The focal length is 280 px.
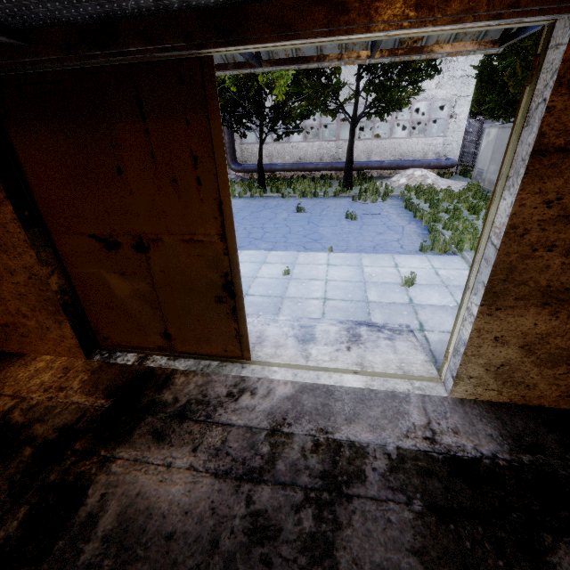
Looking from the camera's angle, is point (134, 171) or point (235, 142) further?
point (235, 142)

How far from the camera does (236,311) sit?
411cm

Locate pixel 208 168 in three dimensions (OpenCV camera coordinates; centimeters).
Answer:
(-86, -131, 321)

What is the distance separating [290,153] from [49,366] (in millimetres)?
23089

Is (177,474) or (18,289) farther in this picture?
(18,289)

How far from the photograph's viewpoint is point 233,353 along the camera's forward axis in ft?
14.8

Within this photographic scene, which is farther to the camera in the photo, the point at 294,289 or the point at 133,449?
the point at 294,289

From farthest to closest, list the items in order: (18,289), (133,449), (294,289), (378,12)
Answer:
(294,289)
(18,289)
(133,449)
(378,12)

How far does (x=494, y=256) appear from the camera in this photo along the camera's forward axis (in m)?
2.87

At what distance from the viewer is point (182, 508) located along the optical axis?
2801 millimetres

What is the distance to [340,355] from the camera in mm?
4711

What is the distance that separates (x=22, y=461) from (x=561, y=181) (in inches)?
244

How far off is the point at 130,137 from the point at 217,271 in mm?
1803

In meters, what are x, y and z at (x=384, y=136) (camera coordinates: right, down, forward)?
(8.01, -11.96, 22.98)

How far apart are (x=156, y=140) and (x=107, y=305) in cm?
272

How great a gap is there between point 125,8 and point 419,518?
4.75 metres

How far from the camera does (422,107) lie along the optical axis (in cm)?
3005

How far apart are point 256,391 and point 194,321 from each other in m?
1.39

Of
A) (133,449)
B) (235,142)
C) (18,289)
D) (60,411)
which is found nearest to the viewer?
(133,449)

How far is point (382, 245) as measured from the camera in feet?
32.3

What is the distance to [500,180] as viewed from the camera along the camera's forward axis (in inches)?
113

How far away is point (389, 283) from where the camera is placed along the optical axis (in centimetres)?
745

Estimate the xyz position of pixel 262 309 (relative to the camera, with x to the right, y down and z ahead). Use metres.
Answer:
(-0.53, 0.57, 6.61)
